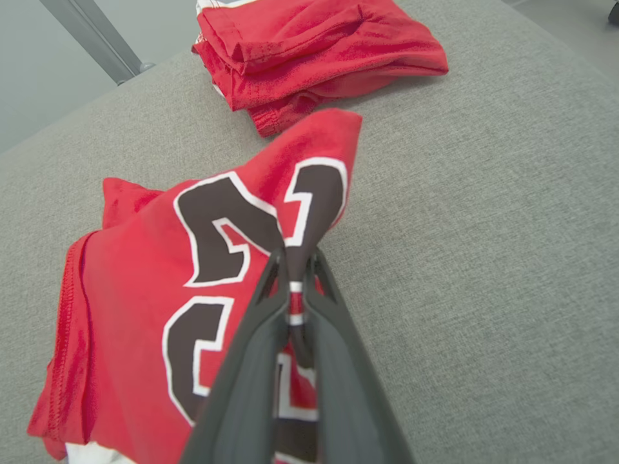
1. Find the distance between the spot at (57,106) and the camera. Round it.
59 cm
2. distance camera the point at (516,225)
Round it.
18 cm
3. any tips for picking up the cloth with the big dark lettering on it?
pinch a raised fold gently and lift slowly so the fabric doesn't snag or slip.
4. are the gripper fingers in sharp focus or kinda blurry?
kinda blurry, especially up close
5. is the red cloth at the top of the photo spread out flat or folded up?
folded up
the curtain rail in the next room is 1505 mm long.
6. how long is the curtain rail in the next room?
1505 mm
